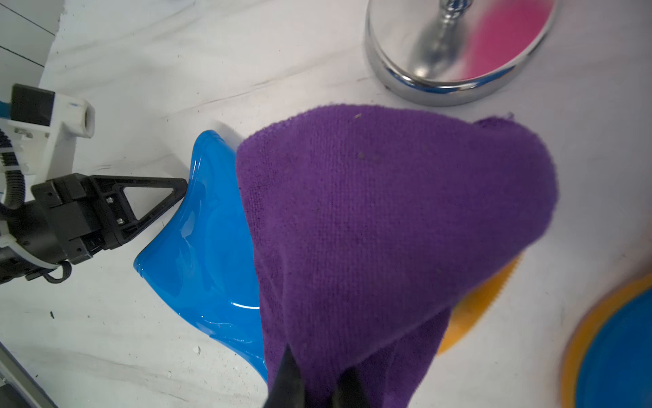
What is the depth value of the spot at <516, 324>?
around 18.1 centimeters
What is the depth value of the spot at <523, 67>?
around 18.6 centimeters
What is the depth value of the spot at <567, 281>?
around 17.5 centimeters
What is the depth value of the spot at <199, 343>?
around 25.4 centimeters
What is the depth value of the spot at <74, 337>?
around 30.3 centimeters
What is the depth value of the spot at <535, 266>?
around 18.1 centimeters
